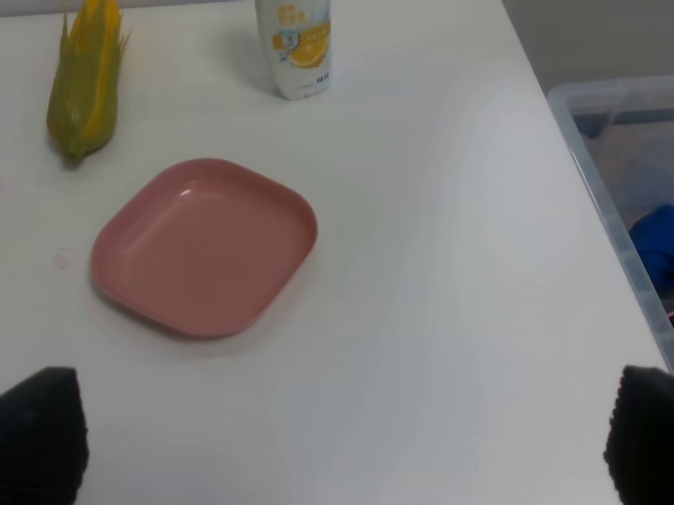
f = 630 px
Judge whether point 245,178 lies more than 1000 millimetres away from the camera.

No.

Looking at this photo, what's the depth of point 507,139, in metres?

0.522

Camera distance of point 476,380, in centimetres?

39.9

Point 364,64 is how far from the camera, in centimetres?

57.9

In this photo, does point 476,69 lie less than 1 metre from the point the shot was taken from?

Yes.

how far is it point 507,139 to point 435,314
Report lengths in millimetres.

181

